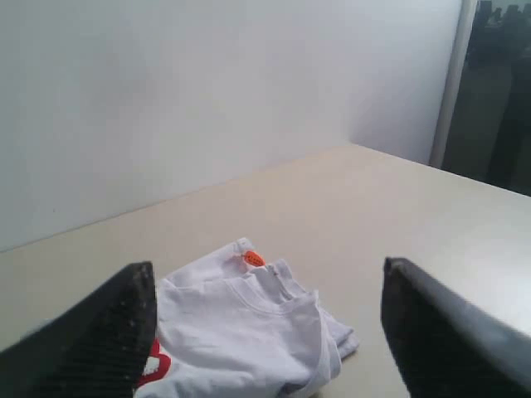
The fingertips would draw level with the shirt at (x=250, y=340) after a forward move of ten inches.
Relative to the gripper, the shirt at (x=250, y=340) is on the left.
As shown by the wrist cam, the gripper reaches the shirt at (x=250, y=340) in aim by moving down.
